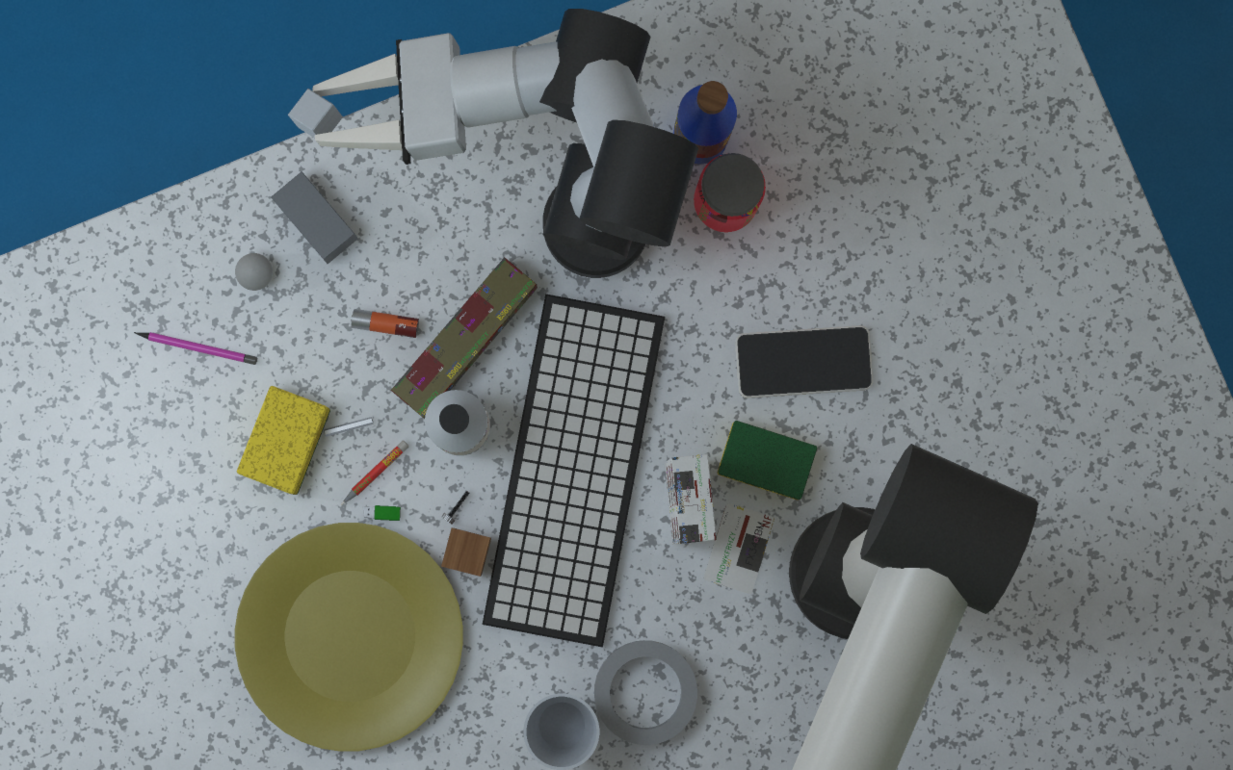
The distance from the camera to the bottle @ [706, 119] is 2.38 meters.
The estimated depth of point [591, 681] from the camera is 2.53 meters.
The depth of point [73, 514] is 2.53 meters.
Of the box @ [690, 499] and point [1023, 509], the camera is closer to point [1023, 509].
The camera is separated from point [642, 170] by 2.16 meters.
The nearer to the camera, of the phone @ [803, 361] and point [1220, 99], is the phone @ [803, 361].
Point [953, 678] is at a depth of 2.53 meters.
From the look of it, point [194, 664] is 2.52 meters from the camera.
